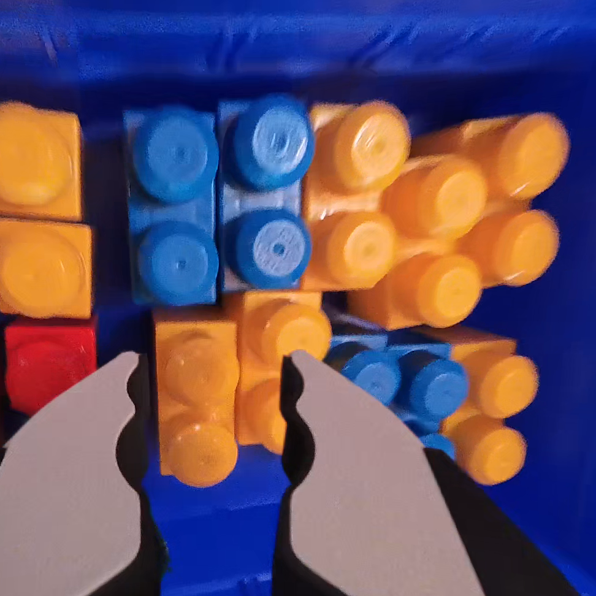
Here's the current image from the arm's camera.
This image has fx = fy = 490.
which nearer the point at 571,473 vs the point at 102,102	the point at 102,102
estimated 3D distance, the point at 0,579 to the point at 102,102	16 centimetres
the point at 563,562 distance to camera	22 centimetres
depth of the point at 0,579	6 centimetres
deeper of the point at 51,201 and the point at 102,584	the point at 51,201
